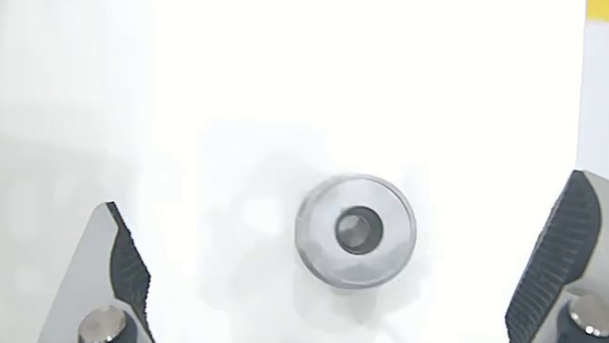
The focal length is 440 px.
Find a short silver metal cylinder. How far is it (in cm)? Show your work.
Pixel: (356, 223)
Endpoints: (355, 175), (355, 288)
Apparent size = 288 - 175 = 113 px
Real size ≈ 4.5 cm
Depth = focal length * real size / apparent size = 440 * 4.5 / 113 = 17.5 cm
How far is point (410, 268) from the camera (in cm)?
23.8
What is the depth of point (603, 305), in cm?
7.2
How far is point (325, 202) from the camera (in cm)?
18.2
